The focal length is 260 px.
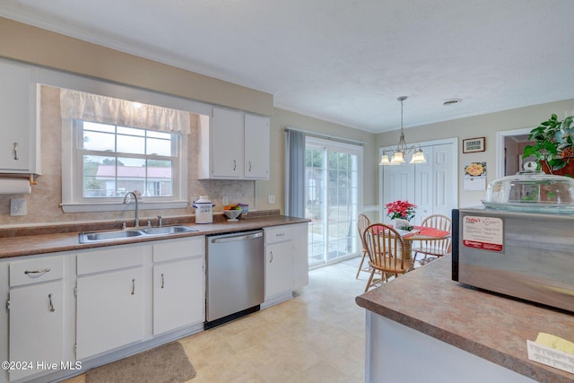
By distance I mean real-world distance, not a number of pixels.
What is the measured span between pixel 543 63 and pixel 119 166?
165 inches

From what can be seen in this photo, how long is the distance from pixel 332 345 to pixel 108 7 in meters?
3.05

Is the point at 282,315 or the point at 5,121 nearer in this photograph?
the point at 5,121

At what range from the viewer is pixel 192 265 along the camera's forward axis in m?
2.29

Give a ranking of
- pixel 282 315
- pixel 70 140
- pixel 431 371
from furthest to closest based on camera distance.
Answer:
pixel 282 315, pixel 70 140, pixel 431 371

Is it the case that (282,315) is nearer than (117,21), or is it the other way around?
(117,21)

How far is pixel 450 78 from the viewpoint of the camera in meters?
2.79

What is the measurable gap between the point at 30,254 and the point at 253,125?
2.25 meters

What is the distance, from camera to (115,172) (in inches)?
99.3

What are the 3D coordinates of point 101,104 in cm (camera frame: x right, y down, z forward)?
(-167, -79, 233)

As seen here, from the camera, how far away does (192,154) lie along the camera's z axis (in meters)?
2.95

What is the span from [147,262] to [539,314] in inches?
89.8

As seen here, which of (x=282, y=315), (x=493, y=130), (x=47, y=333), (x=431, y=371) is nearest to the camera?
(x=431, y=371)

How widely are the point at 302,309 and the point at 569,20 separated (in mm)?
3252

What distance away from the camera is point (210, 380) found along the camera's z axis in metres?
1.79

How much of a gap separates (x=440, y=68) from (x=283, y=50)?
1.58 m

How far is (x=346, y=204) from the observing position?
4.73 meters

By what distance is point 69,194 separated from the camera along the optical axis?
2.24m

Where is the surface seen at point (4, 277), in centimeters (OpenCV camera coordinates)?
(-172, 52, 157)

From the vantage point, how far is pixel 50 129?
2.17m

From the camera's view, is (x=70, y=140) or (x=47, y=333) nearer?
(x=47, y=333)

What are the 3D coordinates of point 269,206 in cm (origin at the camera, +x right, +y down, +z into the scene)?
(-24, 21, 358)

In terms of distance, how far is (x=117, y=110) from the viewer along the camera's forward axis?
2.42 m
